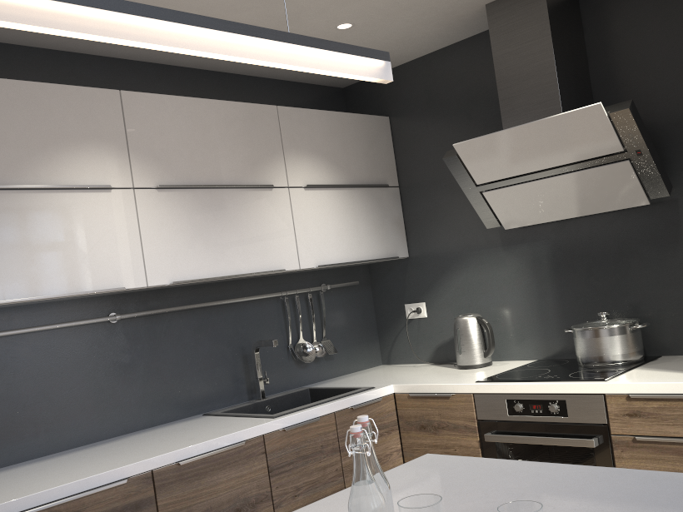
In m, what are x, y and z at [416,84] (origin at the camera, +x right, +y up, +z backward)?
(0.41, 0.92, -4.01)

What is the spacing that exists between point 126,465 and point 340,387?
1.31 metres

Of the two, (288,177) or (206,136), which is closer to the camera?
(206,136)

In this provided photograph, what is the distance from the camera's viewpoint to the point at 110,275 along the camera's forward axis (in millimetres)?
2844

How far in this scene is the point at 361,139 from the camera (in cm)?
397

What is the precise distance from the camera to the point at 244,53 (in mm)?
1241

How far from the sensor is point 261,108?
3497 mm

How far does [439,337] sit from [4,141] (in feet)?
7.76

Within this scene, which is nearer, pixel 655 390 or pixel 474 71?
pixel 655 390

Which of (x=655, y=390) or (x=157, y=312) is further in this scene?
(x=157, y=312)

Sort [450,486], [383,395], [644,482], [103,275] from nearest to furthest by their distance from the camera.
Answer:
1. [644,482]
2. [450,486]
3. [103,275]
4. [383,395]

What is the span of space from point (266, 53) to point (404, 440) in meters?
2.53

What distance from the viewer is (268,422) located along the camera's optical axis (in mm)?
2934

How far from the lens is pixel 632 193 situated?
311 cm

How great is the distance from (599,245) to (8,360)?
8.34ft

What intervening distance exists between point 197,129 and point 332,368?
1535mm

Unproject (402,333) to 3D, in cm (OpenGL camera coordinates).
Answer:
(35, -44, -420)

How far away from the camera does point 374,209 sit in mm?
3968

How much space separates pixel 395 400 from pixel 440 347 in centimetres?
62

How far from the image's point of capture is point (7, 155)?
2630 millimetres

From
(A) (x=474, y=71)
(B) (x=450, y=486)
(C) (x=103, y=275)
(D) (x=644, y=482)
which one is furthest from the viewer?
(A) (x=474, y=71)

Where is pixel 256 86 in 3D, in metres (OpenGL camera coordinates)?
(-0.44, 0.89, -3.92)

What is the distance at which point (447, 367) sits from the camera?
12.5ft
